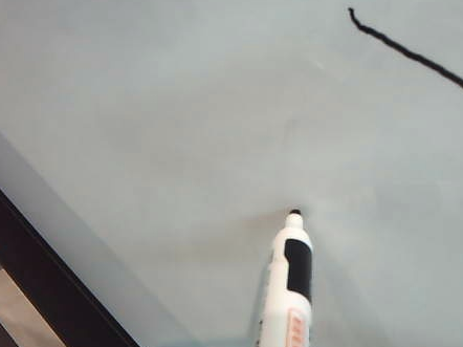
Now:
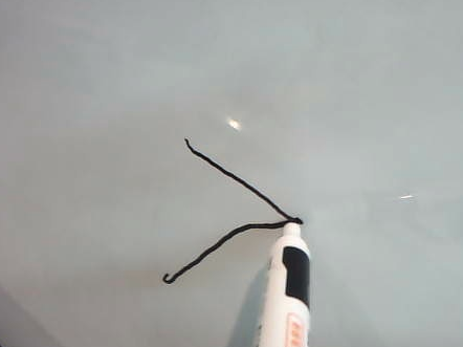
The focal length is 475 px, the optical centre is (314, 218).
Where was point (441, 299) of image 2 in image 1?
out of view
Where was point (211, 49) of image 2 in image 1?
out of view
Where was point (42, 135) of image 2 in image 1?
[146, 32]
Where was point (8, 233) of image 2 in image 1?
[104, 162]
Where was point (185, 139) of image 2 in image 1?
[348, 10]
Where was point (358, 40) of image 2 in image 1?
out of view
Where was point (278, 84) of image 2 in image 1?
out of view
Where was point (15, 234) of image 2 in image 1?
[111, 163]
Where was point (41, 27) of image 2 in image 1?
out of view
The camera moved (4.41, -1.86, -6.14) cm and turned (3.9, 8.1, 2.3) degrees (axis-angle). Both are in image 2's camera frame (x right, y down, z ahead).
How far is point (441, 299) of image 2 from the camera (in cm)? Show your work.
In image 1: out of view, so can't triangulate
Depth ≈ 17.3 cm
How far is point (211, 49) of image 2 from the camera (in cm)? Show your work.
In image 1: out of view, so can't triangulate
Depth ≈ 18.8 cm
